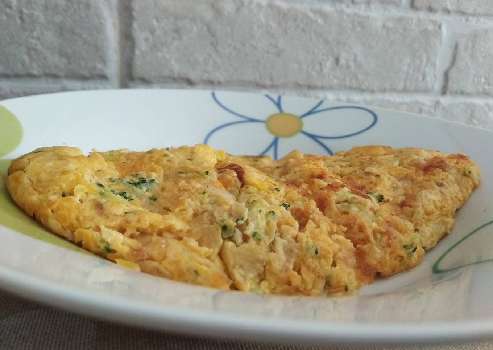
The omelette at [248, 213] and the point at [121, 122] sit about 12.0 centimetres from each other.
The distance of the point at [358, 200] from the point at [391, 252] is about 2.6 centimetres.
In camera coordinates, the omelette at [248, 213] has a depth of 26.6 centimetres.
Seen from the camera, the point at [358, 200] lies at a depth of 28.3 centimetres.
